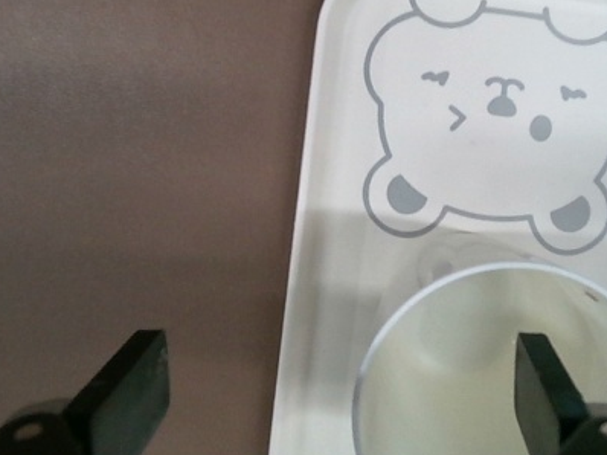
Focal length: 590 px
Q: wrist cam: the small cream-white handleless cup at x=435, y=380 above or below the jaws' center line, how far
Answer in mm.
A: Just 28 mm down.
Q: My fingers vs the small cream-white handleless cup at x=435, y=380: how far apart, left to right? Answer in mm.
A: 31 mm to the right, roughly.
